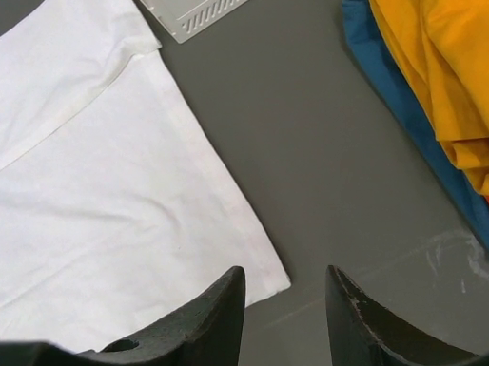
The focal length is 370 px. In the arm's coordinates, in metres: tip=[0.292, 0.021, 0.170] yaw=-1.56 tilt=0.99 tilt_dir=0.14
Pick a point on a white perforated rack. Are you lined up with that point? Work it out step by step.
White perforated rack: pixel (185, 12)
Going straight down, the gripper lands at: (325, 268)
Gap right in the image ≈ -0.112 m
Gap up in the image ≈ 0.212 m
Image right, in the arm's axes = (cos(yaw), sin(yaw)) = (cos(-1.56), sin(-1.56)) = (0.011, -1.000)
Image up, in the arm's axes = (-sin(yaw), cos(yaw)) = (1.000, 0.011)
Move = gap right * image right + gap up * image up = -0.112 * (0.011, -1.000) + 0.212 * (1.000, 0.011) = (0.211, 0.114) m
New position = tip + move = (0.292, 0.021) + (0.211, 0.114) = (0.503, 0.135) m
Length of the move = sqrt(0.211^2 + 0.114^2) = 0.240 m
Lined up (within 0.02 m)? 0.240 >= 0.02, so no
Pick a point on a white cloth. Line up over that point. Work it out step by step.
White cloth: pixel (119, 214)
Going straight down, the gripper lands at: (325, 268)
Gap right in the image ≈ -0.185 m
Gap up in the image ≈ 0.047 m
Image right, in the arm's axes = (cos(yaw), sin(yaw)) = (cos(-1.56), sin(-1.56)) = (0.011, -1.000)
Image up, in the arm's axes = (-sin(yaw), cos(yaw)) = (1.000, 0.011)
Move = gap right * image right + gap up * image up = -0.185 * (0.011, -1.000) + 0.047 * (1.000, 0.011) = (0.045, 0.186) m
New position = tip + move = (0.292, 0.021) + (0.045, 0.186) = (0.337, 0.207) m
Length of the move = sqrt(0.045^2 + 0.186^2) = 0.191 m
Lined up before the move (within 0.02 m)? 0.191 >= 0.02, so no
